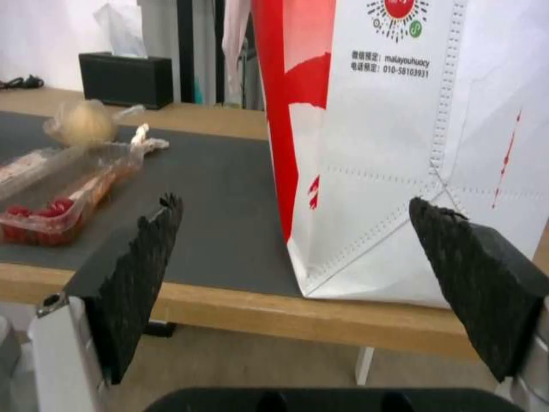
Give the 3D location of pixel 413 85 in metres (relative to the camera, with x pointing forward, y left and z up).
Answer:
(0.213, -0.106, 0.070)

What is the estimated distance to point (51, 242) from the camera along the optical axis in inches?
11.66

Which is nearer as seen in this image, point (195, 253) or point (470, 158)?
point (470, 158)

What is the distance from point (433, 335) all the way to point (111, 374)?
0.29m

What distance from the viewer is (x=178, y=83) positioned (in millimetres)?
1077

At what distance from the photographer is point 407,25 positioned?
0.20 m

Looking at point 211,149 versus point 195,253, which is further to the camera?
point 211,149

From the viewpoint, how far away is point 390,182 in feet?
0.77

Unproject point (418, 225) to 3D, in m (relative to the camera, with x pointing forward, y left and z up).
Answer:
(0.121, -0.062, -0.006)

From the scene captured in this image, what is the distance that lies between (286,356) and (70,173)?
984 mm

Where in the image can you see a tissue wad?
[149,141]

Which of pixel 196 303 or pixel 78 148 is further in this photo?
pixel 78 148

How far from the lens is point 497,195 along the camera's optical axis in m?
0.23

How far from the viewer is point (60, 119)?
46.7 centimetres

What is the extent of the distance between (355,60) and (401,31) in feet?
0.12

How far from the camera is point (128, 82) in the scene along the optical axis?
74.8 cm

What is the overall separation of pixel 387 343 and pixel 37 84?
1.10 m

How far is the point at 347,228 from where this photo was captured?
0.25 meters

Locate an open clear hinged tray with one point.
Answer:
(63, 189)
